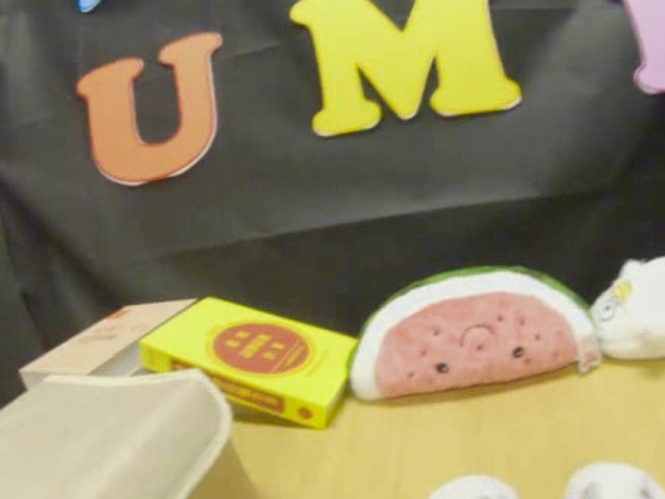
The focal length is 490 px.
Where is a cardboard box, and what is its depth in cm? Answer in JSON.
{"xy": [102, 350], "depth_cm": 57.3}
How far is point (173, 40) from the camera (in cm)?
75.0
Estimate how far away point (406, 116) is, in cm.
78.6
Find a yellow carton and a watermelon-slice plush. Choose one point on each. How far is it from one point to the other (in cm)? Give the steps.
Yellow carton: at (272, 360), depth ≈ 60.2 cm
Watermelon-slice plush: at (482, 327), depth ≈ 55.1 cm
Difference in the image plane ≈ 25.9 cm
Depth difference = 60.2 − 55.1 = 5.1 cm
Distance = √(difference in the image plane² + depth difference²) = √(25.9² + 5.1²) = 26.4 cm
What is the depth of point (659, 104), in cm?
70.8
